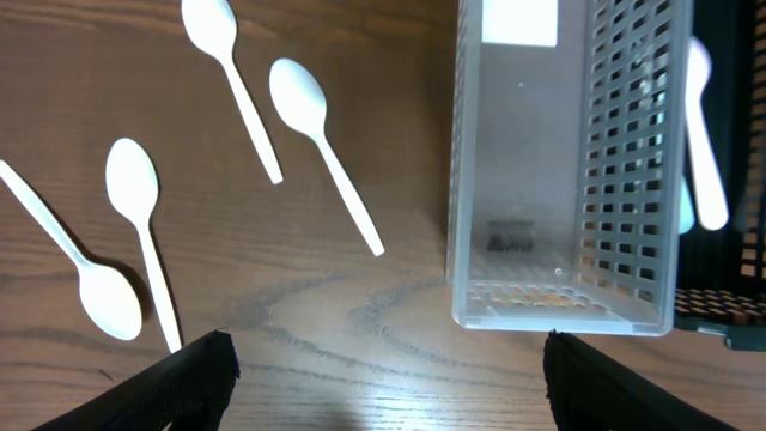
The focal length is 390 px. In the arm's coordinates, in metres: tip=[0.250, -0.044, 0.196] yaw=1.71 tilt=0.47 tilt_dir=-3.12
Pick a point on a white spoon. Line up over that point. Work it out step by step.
White spoon: at (296, 91)
Going straight down, the gripper lands at: (369, 262)
Error right in the picture: about -0.056 m
Error up in the picture: about 0.131 m
Picture right, in the arm's axes = (cos(yaw), sin(yaw)) = (cos(1.71), sin(1.71)) = (-0.139, 0.990)
Picture up, in the arm's axes = (-sin(yaw), cos(yaw)) = (-0.990, -0.139)
Move = error right * picture right + error up * picture up = -0.056 * (-0.139, 0.990) + 0.131 * (-0.990, -0.139) = (-0.122, -0.074) m
New position = tip + move = (0.250, -0.044) + (-0.122, -0.074) = (0.128, -0.118) m
Length of the move = sqrt((-0.122)^2 + (-0.074)^2) = 0.143 m
Lined up already (within 0.02 m)? 0.143 >= 0.02, so no
